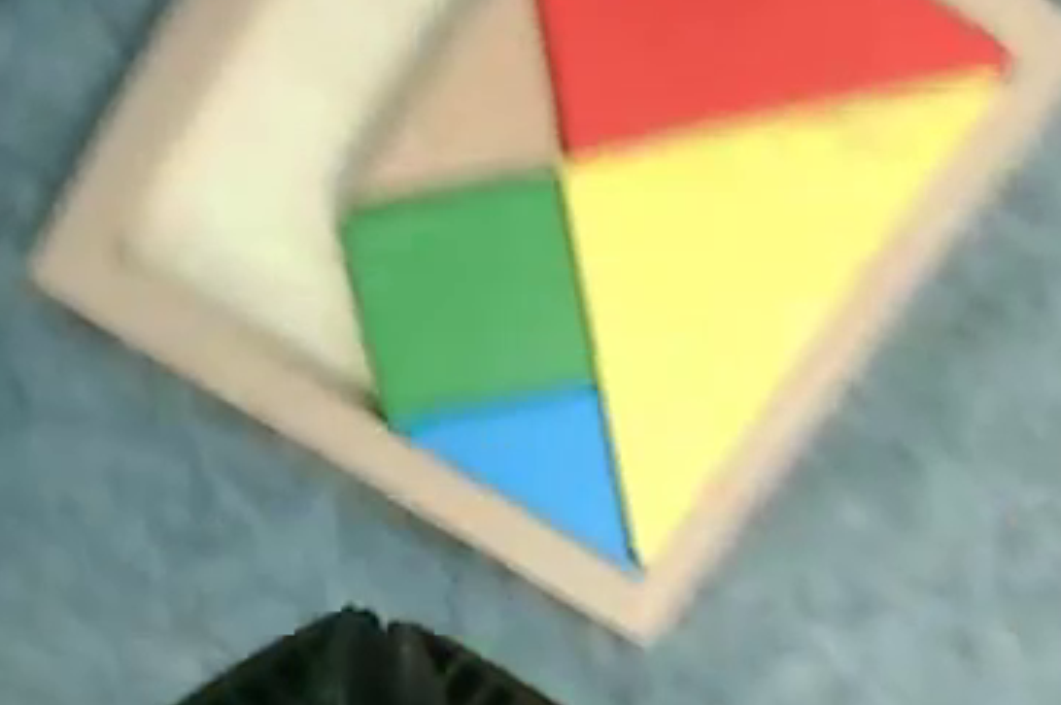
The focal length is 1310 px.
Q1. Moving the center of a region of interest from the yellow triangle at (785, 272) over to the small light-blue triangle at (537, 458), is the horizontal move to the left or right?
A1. left

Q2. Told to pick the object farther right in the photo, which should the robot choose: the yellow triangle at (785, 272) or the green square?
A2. the yellow triangle

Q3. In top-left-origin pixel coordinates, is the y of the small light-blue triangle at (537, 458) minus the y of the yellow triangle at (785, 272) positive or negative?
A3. positive

